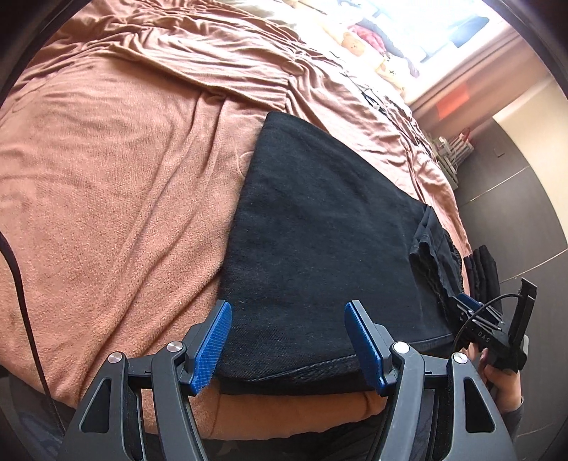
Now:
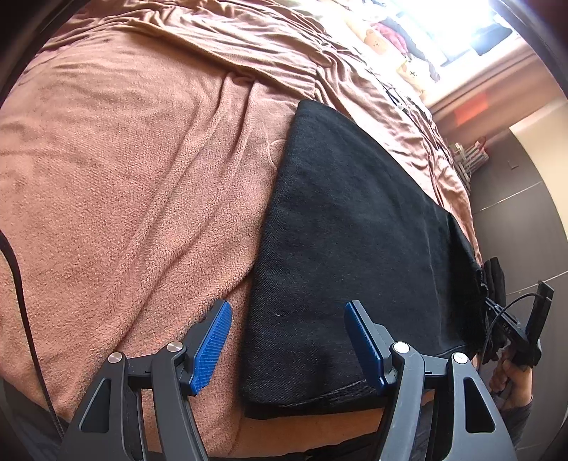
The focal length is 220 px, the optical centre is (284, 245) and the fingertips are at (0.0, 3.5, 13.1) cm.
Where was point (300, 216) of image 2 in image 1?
[263, 218]
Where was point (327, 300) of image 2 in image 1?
[289, 289]
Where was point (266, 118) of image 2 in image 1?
[235, 133]
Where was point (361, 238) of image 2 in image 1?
[325, 233]
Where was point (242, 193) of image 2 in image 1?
[213, 202]
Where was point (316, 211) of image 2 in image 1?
[279, 212]
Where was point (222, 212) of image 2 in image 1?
[196, 220]
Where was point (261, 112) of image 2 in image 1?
[230, 128]
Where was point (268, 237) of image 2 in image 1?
[233, 237]
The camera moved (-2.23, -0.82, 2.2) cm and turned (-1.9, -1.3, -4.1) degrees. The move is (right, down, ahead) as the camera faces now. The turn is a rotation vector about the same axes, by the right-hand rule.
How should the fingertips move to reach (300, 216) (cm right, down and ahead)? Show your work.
Match in image 1: (263, 218)
Lens distortion: small
Corrected for the turn = (263, 218) rotated by (1.9, 1.3, 4.1) degrees = (270, 209)
Parallax in x = 270 - 300 = -30 px
Pixels from centre = 270 - 284 = -14 px
Depth = (focal length * move right - pixels from centre * move ahead) / parallax = (220 * (-2.23) - (-14) * 2.2) / (-30) = (-490.6 - (-30.8)) / (-30) = -459.8 / (-30) = 15.3 cm
Right of the camera = (x - centre x) * depth / focal length = (300 - 284) * 15.3 / 220 = 1.1 cm
Down from the camera = (y - centre y) * depth / focal length = (216 - 245) * 15.3 / 220 = -2.0 cm
Offset = (right, down, depth) - fingertips = (1.1, -2.0, 15.3) - (0.0, 3.5, 13.1) = (1.1, -5.5, 2.2) cm
Is that point where the fingertips would close? no
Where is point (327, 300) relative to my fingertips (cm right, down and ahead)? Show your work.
Match in image 1: (289, 289)
Lens distortion: small
Corrected for the turn = (289, 289) rotated by (1.9, 1.3, 4.1) degrees = (291, 282)
Parallax in x = 291 - 327 = -36 px
Pixels from centre = 291 - 284 = 7 px
Depth = (focal length * move right - pixels from centre * move ahead) / parallax = (220 * (-2.23) - 7 * 2.2) / (-36) = (-490.6 - 15.4) / (-36) = -506 / (-36) = 14.1 cm
Right of the camera = (x - centre x) * depth / focal length = (327 - 284) * 14.1 / 220 = 2.8 cm
Down from the camera = (y - centre y) * depth / focal length = (300 - 245) * 14.1 / 220 = 3.5 cm
Offset = (right, down, depth) - fingertips = (2.8, 3.5, 14.1) - (0.0, 3.5, 13.1) = (2.8, 0.0, 1.0) cm
Is that point where the fingertips would close? maybe
